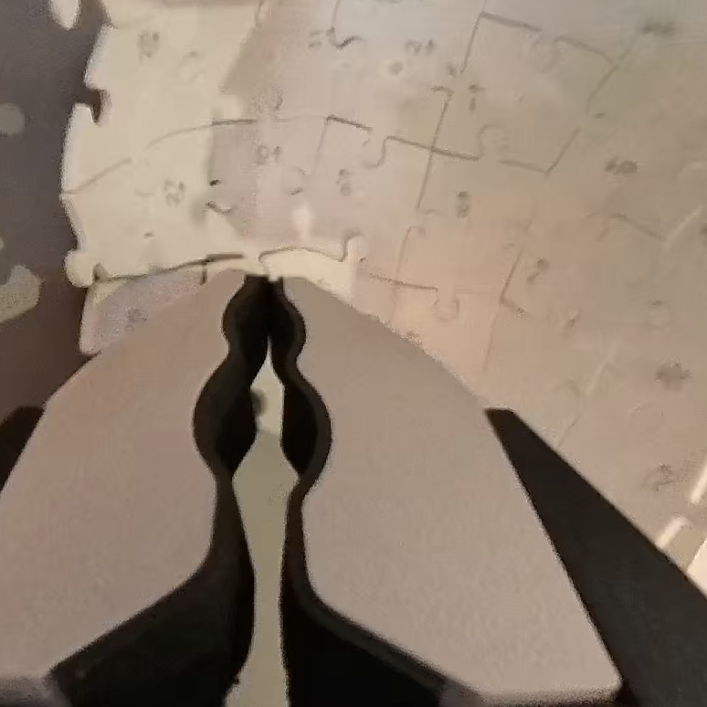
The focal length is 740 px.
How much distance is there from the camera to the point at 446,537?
7.9cm

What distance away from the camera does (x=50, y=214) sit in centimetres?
12.5

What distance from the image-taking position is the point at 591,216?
0.146 metres

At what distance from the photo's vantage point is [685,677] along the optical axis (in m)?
0.069

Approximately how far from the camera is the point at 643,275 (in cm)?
14.2

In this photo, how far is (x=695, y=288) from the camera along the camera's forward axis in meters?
0.136

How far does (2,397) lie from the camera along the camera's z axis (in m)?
0.118

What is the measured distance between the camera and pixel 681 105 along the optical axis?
0.436ft
